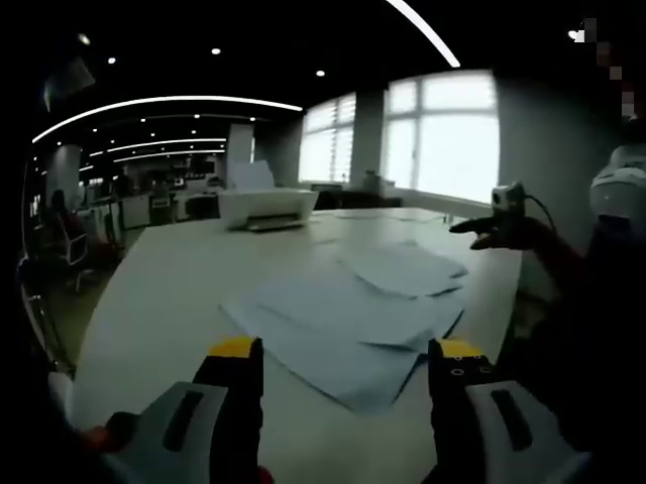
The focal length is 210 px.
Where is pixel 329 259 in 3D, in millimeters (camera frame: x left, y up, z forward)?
(30, -45, 548)

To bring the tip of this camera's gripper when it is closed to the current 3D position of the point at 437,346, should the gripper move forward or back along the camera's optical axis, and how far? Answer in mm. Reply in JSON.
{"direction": "back", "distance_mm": 30}

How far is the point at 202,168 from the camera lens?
5120 mm

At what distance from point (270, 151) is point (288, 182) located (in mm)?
1541

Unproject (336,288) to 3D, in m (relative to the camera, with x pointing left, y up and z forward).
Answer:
(0.009, -0.089, 0.399)

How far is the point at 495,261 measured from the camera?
0.613 metres

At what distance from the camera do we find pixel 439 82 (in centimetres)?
206.8

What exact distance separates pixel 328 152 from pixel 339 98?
1179mm

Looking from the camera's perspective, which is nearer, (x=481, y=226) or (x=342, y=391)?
(x=342, y=391)

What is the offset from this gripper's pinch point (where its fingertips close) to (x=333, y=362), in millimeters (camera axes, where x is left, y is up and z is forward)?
(7, -89, 95)

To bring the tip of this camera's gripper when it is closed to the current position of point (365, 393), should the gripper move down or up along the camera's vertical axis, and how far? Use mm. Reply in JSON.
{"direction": "down", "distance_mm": 104}

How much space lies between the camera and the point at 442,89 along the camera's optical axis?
207.7 cm

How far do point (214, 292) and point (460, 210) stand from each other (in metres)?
2.610

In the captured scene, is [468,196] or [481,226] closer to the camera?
[481,226]

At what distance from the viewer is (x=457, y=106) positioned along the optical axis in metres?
2.000

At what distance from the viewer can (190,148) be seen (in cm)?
471.3

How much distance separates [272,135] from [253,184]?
18.691 feet

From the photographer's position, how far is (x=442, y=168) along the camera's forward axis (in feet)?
7.787

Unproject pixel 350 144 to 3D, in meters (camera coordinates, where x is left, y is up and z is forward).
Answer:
(-0.165, 1.713, 3.468)

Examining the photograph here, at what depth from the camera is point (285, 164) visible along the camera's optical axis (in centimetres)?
526.1

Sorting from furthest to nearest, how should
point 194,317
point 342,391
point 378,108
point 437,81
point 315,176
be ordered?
point 315,176
point 378,108
point 437,81
point 194,317
point 342,391

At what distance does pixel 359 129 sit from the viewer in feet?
10.633

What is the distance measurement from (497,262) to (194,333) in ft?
2.761

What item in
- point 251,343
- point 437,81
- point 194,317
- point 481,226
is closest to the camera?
point 251,343

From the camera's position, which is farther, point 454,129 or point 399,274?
point 454,129

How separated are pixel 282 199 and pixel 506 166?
7.661 feet

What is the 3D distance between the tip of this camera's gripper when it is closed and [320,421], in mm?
115
